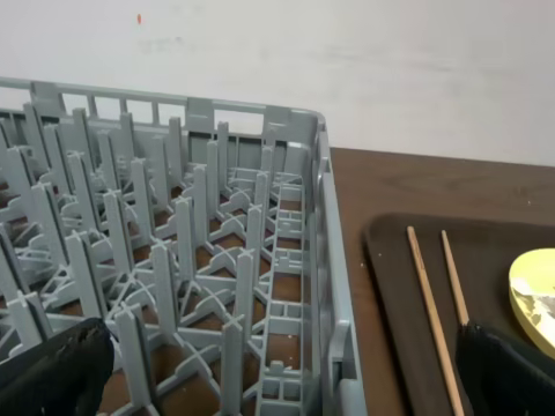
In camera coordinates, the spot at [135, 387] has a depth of 22 centimetres.
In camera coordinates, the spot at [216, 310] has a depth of 30 centimetres.
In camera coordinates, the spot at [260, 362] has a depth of 26 centimetres.
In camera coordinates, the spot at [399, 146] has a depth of 62 centimetres.
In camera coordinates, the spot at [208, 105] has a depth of 45 centimetres.
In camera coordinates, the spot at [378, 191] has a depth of 50 centimetres.
